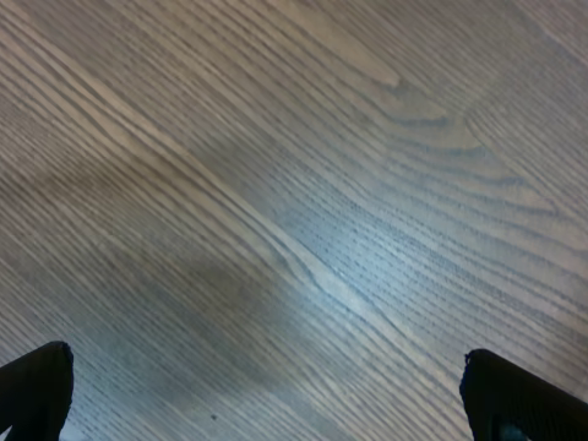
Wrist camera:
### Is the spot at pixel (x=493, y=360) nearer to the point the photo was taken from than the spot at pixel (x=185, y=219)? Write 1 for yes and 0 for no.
1

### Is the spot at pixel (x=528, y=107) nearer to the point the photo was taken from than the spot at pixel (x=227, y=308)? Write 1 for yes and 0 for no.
0

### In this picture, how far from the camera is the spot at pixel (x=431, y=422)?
9.6 inches.

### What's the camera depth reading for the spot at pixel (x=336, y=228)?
9.6 inches.

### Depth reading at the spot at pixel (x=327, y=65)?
9.8 inches.

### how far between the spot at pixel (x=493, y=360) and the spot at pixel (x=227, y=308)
6.6 inches.

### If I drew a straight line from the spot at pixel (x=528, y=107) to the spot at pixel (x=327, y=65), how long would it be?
5.3 inches.

